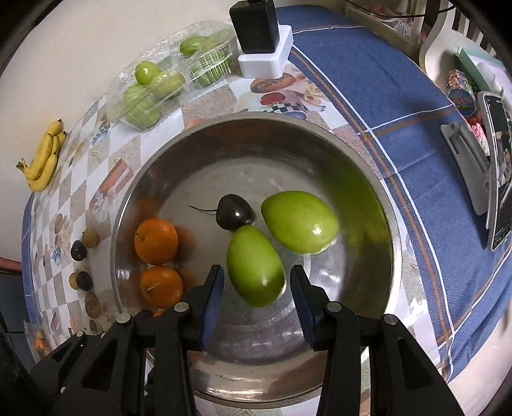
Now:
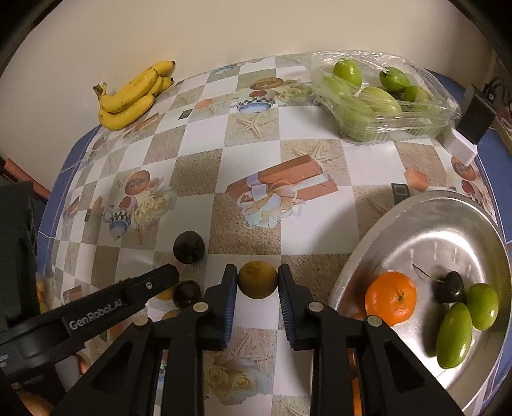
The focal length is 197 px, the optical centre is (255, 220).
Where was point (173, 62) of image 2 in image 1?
[59, 120]
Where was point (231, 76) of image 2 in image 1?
[94, 114]
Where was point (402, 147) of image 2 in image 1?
[187, 107]
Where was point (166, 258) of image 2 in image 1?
[75, 262]
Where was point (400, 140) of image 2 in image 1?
[188, 102]
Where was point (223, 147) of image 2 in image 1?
[87, 178]
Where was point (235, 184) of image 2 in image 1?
[91, 201]
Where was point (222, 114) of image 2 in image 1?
[86, 152]
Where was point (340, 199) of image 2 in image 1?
hidden
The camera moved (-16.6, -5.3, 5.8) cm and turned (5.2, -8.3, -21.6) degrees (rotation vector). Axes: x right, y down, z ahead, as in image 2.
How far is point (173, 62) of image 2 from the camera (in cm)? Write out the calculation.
Same point in image 1: (59, 120)
Lens distortion: too large to triangulate
Depth by eye ~ 30.0 cm
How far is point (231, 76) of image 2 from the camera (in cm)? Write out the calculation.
Same point in image 1: (94, 114)
Lens distortion: too large to triangulate
Depth by eye ~ 28.6 cm
